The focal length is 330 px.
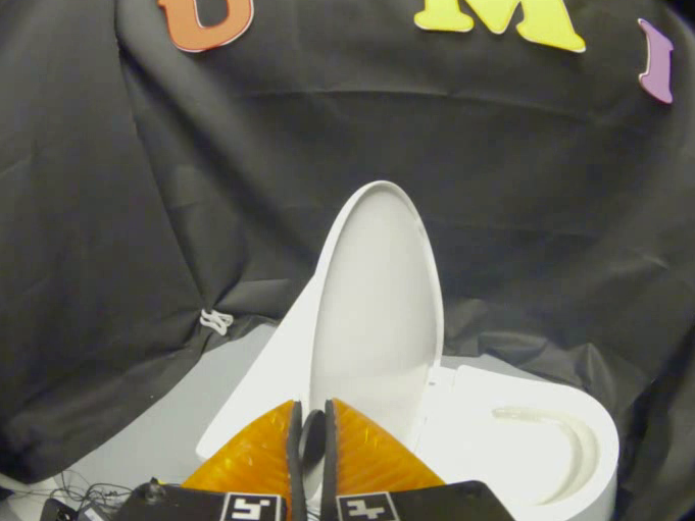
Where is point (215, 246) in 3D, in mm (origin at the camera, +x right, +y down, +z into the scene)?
(-195, -26, 464)

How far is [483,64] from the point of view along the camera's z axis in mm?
288

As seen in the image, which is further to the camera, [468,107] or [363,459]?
[468,107]

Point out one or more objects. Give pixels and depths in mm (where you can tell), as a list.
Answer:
- pale grey floor (145,433): 284 mm
- toilet lid (375,311)
- black cloth wall (63,208): 295 mm
- white toilet bowl (533,459)

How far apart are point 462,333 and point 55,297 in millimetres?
567

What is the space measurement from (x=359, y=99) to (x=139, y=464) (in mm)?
557

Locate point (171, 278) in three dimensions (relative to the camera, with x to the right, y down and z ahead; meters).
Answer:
(-0.260, 0.029, 0.439)

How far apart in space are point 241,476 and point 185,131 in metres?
0.480

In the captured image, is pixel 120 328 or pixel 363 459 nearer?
pixel 363 459

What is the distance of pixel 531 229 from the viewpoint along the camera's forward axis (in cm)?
38.9

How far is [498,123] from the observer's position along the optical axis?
328 mm

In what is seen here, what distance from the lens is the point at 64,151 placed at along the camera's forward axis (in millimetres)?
279

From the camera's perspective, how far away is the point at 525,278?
426mm

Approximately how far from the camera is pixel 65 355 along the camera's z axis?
297 mm

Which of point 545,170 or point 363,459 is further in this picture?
point 545,170

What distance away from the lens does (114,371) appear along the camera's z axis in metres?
0.349

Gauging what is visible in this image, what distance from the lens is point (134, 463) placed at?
0.241 meters

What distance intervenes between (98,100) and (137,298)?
339 millimetres
